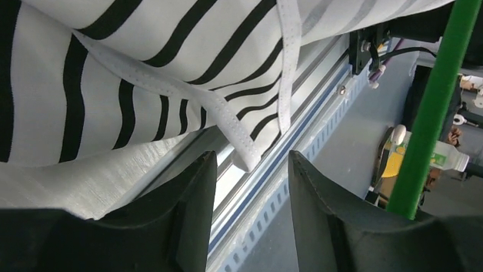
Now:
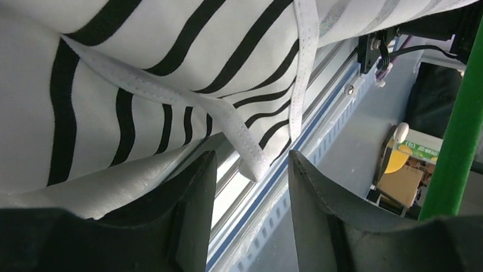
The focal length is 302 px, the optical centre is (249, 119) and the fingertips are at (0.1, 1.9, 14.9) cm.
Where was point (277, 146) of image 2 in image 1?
[268, 138]
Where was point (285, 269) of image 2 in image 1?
[282, 264]
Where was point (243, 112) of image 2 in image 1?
[234, 105]
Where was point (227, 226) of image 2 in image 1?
[222, 217]
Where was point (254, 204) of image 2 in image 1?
[249, 197]
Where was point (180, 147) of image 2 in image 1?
[176, 136]
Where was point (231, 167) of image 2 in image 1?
[225, 160]
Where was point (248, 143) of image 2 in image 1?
[240, 135]
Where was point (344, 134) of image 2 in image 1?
[338, 133]
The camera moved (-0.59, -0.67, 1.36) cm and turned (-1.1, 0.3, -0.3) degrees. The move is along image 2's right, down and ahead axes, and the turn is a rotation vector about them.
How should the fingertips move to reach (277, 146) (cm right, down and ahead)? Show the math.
Match in image 1: (268, 138)
Lens distortion: small
With the camera's turn undone = (268, 138) rotated by (1.1, -0.3, 0.3) degrees = (266, 132)
Shift in y = 132 - 146 = -14 px
Pixels from centre = 132 - 119 = 13 px
Depth = (focal length × move down - pixels from centre × move ahead) / shift = (302 × (-0.67) - 13 × 1.36) / (-14) = (-202.34 - 17.68) / (-14) = -220.02 / (-14) = 15.7 cm
Right of the camera = (x - centre x) × depth / focal length = (277 - 249) × 15.7 / 302 = 1.5 cm
Down from the camera = (y - centre y) × depth / focal length = (146 - 119) × 15.7 / 302 = 1.4 cm
From the fingertips = (right, down, depth) - fingertips = (1.5, 1.4, 15.7) - (0.1, 1.9, 14.9) = (1.4, -0.5, 0.8) cm
Between the fingers? maybe
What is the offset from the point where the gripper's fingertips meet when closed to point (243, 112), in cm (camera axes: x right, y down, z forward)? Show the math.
Match in image 1: (234, 105)
Lens distortion: small
With the camera's turn undone = (234, 105) rotated by (1.1, -0.3, 0.3) degrees = (232, 99)
Shift in y = 99 - 112 = -13 px
Pixels from centre = 99 - 119 = -20 px
Depth = (focal length × move down - pixels from centre × move ahead) / shift = (302 × (-0.67) - (-20) × 1.36) / (-13) = (-202.34 - (-27.2)) / (-13) = -175.14 / (-13) = 13.5 cm
Right of the camera = (x - centre x) × depth / focal length = (243 - 249) × 13.5 / 302 = -0.3 cm
Down from the camera = (y - centre y) × depth / focal length = (112 - 119) × 13.5 / 302 = -0.3 cm
From the fingertips = (right, down, depth) - fingertips = (-0.3, -0.3, 13.5) - (0.1, 1.9, 14.9) = (-0.4, -2.2, -1.4) cm
Between the fingers? no
